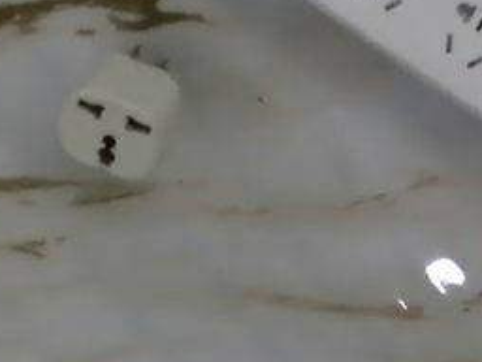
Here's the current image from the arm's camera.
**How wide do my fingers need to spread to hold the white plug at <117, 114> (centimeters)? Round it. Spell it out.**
Four centimetres

